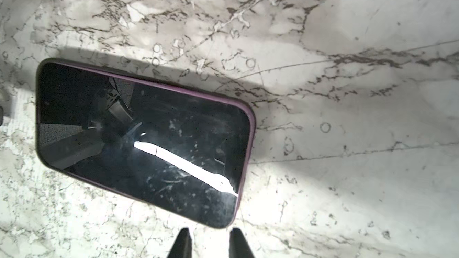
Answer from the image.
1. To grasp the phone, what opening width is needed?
0.075 m.
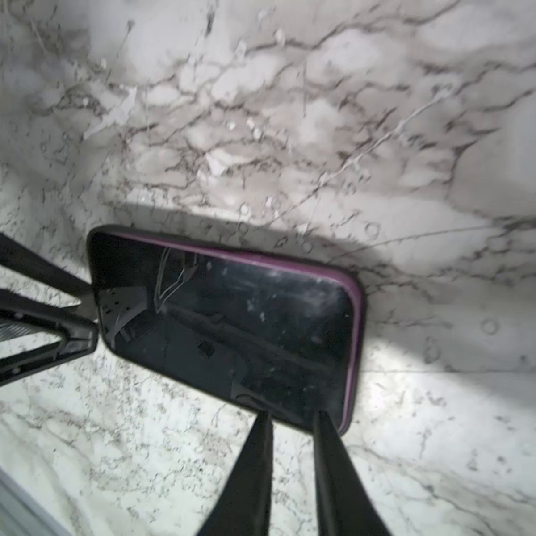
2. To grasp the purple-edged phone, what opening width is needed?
0.072 m.
